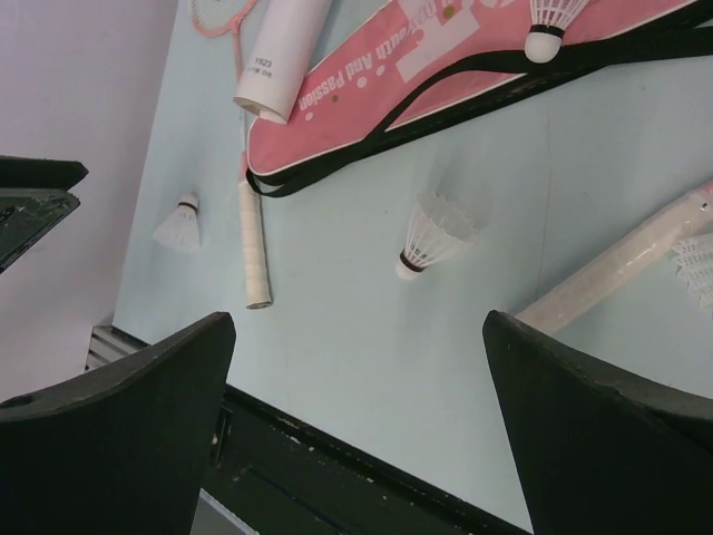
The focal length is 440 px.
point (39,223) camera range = 11.2 inches
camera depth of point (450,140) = 15.9 inches
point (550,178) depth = 13.7 inches
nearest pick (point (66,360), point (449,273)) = point (449,273)
